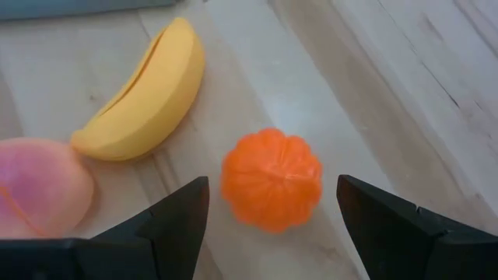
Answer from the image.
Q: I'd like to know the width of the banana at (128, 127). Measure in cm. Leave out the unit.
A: 3.3
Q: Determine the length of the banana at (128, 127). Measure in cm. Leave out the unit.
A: 8.3
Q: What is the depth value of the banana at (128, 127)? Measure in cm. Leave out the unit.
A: 12.5
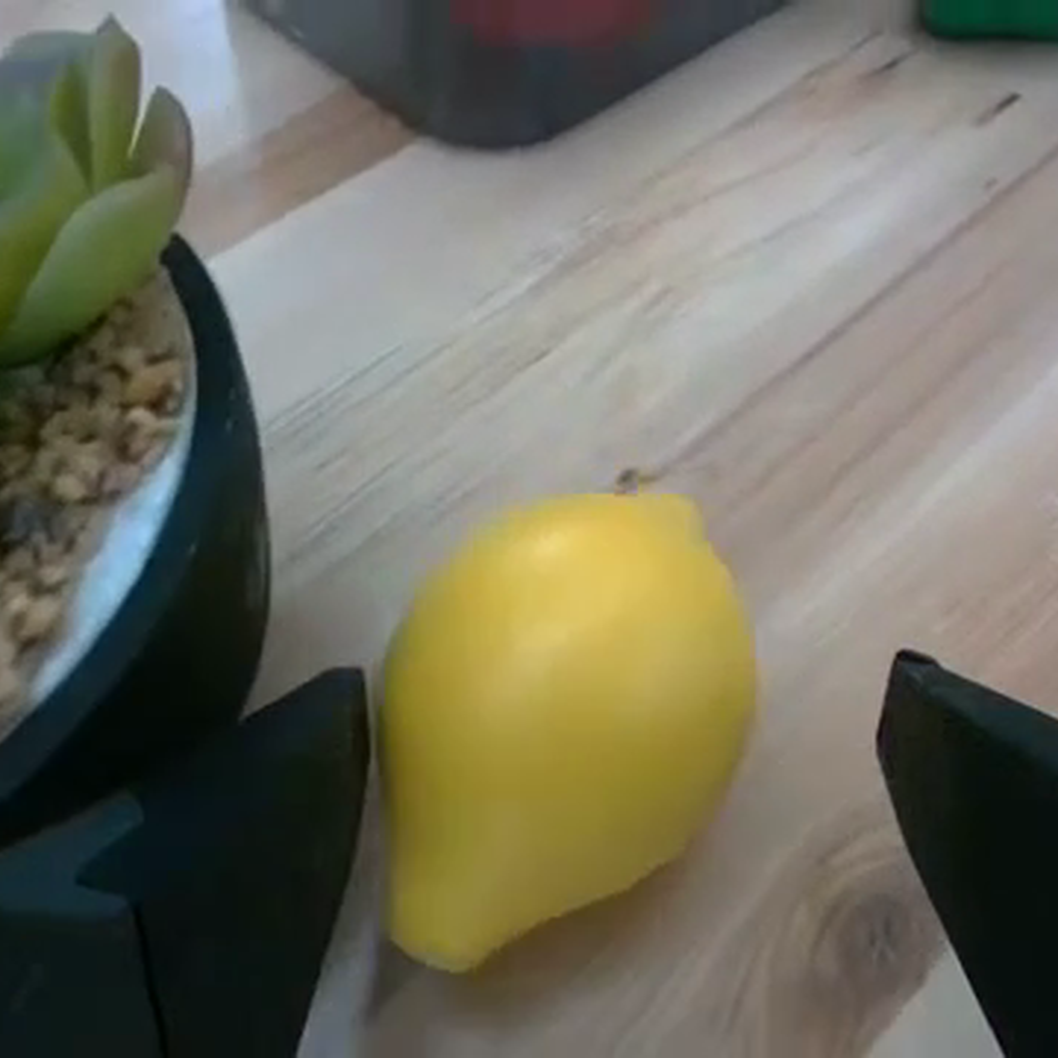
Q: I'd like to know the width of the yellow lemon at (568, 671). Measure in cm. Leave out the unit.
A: 4.2
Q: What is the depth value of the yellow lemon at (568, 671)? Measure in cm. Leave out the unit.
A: 9.9
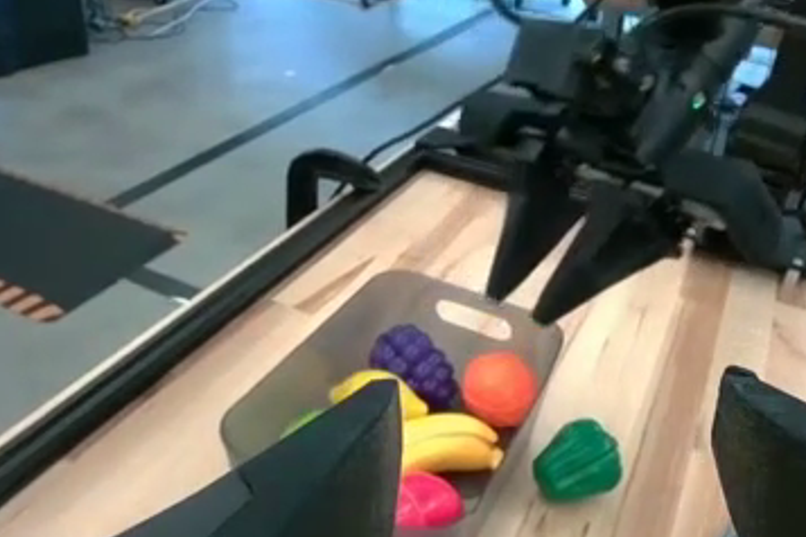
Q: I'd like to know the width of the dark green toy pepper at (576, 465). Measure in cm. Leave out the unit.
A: 5.3
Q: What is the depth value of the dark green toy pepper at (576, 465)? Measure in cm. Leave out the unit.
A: 44.6
